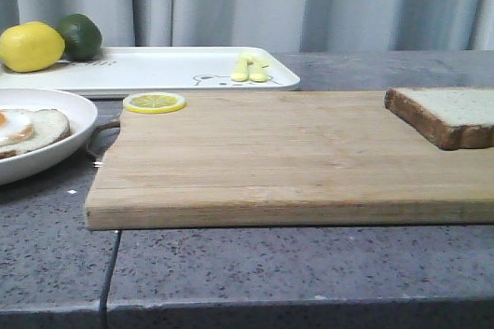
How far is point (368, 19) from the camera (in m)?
0.824
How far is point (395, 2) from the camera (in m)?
0.794
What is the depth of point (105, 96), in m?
0.497
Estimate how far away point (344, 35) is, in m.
0.861
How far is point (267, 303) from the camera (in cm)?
20.8
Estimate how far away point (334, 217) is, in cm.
26.0
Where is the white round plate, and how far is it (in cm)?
(81, 116), 39.4 cm
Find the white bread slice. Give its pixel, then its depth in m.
(447, 127), 0.320 m
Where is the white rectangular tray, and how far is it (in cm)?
(232, 75), 57.0 cm
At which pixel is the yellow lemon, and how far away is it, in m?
(26, 47), 0.589 m
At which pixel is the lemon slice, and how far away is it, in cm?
(174, 102), 41.2 cm
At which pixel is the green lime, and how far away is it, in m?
(83, 39), 0.656 m
